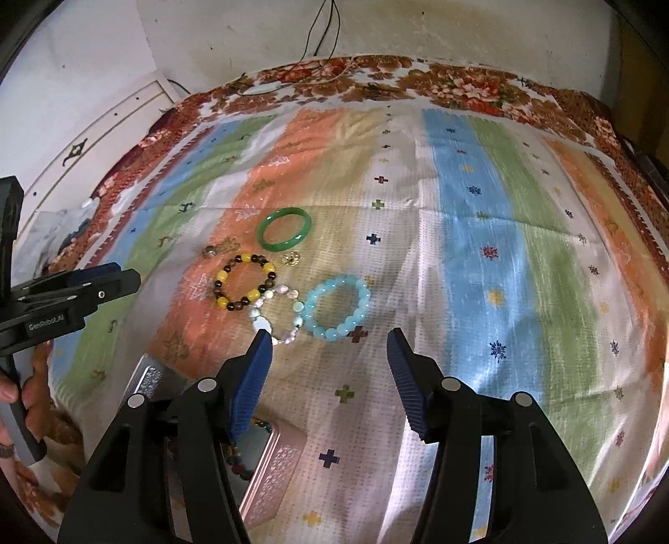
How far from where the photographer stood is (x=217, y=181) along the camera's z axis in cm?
43.0

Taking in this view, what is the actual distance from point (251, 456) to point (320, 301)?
165 millimetres

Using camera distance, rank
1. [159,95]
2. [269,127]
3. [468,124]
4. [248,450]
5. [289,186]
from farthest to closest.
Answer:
[159,95], [269,127], [468,124], [289,186], [248,450]

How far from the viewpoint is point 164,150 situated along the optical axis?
0.631m

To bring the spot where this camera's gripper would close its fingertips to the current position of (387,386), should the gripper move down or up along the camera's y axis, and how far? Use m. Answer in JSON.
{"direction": "down", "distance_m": 0.056}

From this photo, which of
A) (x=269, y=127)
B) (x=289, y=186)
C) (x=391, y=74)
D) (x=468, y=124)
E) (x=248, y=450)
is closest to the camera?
(x=248, y=450)

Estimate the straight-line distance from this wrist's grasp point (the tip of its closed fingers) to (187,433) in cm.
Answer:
8.7

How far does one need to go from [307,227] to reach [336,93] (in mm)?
591

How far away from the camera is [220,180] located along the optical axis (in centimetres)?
43.0

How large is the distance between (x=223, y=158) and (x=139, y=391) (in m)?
0.495

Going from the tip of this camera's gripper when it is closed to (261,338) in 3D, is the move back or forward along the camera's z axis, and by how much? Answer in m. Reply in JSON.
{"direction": "back", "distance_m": 0.020}

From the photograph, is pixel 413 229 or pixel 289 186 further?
pixel 289 186

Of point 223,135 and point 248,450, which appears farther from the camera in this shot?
point 223,135

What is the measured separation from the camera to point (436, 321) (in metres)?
0.227

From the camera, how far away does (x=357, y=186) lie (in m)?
0.353

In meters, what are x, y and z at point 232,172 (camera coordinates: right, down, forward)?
(-0.196, -0.199, 0.445)

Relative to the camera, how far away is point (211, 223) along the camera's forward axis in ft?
1.191

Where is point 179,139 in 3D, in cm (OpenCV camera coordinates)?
(-51.7, -45.3, 66.1)

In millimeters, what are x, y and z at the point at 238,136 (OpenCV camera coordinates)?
(-240, -349, 553)

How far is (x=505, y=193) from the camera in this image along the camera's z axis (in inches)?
12.38

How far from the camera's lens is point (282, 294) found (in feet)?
0.888

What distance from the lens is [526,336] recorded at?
20.2 cm

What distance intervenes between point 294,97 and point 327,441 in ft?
2.839

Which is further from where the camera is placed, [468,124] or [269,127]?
[269,127]

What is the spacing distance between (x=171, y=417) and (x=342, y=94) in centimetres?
81.9

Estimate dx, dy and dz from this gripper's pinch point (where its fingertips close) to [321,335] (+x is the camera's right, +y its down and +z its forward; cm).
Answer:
(-1.2, 2.1, 10.8)

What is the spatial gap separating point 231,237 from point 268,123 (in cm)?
40.5
